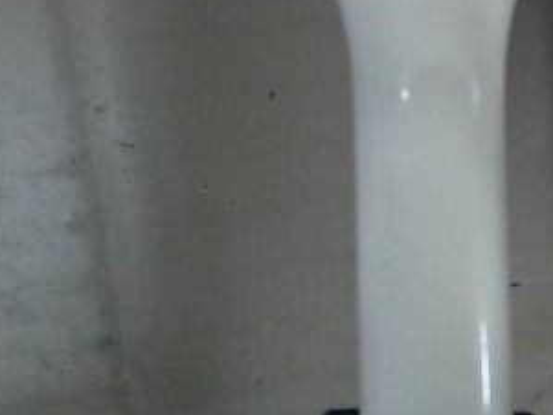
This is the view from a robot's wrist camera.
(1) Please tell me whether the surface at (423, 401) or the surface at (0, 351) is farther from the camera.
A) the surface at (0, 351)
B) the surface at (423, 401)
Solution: A)
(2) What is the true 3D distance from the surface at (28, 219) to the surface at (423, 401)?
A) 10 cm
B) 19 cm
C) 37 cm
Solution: B)
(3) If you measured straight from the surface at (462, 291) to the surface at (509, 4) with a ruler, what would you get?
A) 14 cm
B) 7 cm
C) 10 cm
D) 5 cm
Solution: D)
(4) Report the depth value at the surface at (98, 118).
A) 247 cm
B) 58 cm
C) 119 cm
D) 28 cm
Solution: D)
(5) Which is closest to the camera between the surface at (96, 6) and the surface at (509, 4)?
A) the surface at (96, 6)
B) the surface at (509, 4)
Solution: B)
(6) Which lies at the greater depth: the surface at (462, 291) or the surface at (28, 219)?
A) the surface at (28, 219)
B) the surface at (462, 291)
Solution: A)
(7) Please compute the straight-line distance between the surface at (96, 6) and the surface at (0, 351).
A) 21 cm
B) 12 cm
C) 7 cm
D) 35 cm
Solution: B)
